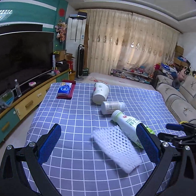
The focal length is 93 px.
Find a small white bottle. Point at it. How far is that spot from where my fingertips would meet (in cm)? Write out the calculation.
Where the fingertips would meet: pixel (97, 123), depth ≈ 13.1 cm
Small white bottle: pixel (112, 107), depth ≈ 31.5 cm
Forward = object depth − fingertip depth = 31.5 − 13.1 = 18.4 cm
Right of the fingertips ≈ 5.3 cm
Down from the fingertips ≈ -0.7 cm
Distance = √(forward² + right² + down²) = √(18.4² + 5.3² + (-0.7)²) = 19.2 cm
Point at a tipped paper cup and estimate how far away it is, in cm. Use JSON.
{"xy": [100, 92], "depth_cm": 36.1}
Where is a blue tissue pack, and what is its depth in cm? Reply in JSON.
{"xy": [64, 90], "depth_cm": 38.9}
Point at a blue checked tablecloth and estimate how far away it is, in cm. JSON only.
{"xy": [83, 120], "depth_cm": 29.6}
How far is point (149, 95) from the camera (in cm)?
48.8
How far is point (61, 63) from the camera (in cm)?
178.2
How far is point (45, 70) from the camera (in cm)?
158.7
